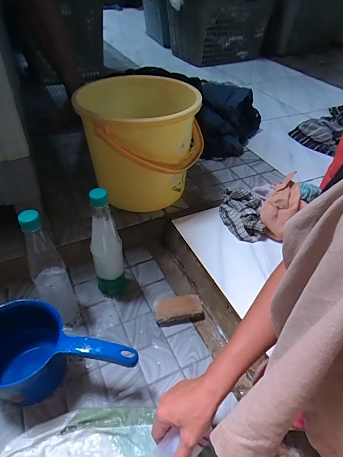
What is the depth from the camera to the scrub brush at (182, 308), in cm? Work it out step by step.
Edge pixels: (154, 313), (202, 305)
True size across the line of sight ≈ 10.0 cm
Size in pixels = √((202 - 154)² + (313 - 305)²) = 49 px
Focal length ≈ 310 px
Depth = focal length × true size / size in pixels = 310 × 10.0 / 49 = 63.3 cm
